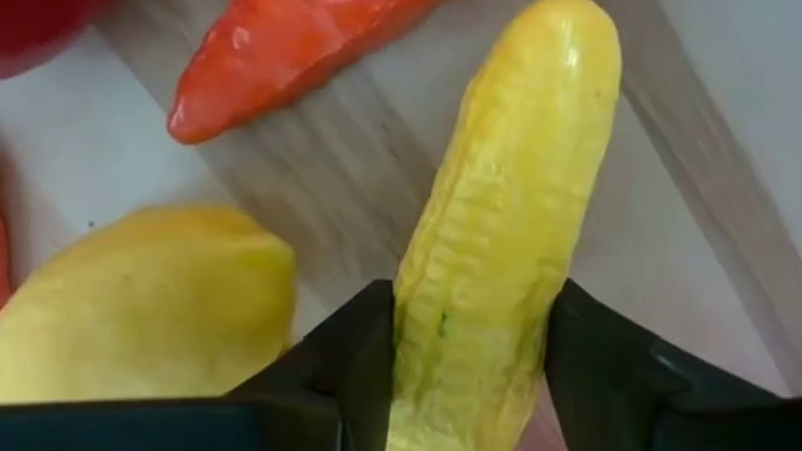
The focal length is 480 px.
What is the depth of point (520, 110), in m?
0.082
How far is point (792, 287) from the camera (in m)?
0.115
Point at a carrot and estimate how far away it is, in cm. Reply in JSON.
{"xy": [331, 0], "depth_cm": 8.5}
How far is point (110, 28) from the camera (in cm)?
11.0
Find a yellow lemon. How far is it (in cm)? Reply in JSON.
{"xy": [149, 316], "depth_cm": 8.8}
